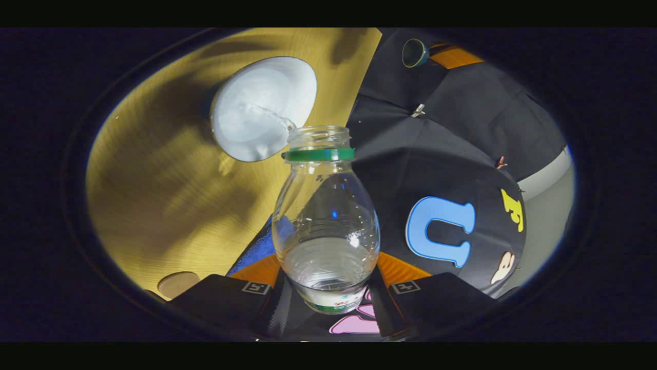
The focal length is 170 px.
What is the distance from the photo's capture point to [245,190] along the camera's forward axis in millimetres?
189

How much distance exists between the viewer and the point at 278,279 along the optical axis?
9.5 cm

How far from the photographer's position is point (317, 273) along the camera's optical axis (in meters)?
0.089

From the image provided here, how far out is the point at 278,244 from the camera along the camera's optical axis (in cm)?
9.4

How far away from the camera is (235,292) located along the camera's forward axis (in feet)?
0.219

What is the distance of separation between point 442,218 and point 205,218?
73.9cm

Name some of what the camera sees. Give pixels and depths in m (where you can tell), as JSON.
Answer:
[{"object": "teacup", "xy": [264, 108]}, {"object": "round coaster", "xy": [177, 283]}, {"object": "bottle", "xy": [325, 221], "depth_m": 0.084}, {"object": "lid", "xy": [414, 52]}]

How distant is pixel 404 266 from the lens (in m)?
0.101

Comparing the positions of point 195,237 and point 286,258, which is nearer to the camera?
point 286,258

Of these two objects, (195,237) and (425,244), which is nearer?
(195,237)

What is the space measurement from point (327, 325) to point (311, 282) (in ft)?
1.508

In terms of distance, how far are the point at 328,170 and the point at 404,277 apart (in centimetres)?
8.7

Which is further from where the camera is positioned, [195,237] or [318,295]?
[195,237]

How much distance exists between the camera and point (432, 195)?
2.104 ft

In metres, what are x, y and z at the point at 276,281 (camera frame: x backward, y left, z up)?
(-0.092, 0.030, -0.057)

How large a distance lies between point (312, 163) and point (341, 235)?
0.143 ft

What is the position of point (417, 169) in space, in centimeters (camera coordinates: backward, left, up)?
(-68.4, -43.0, 16.4)

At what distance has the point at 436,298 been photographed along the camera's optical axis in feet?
0.187
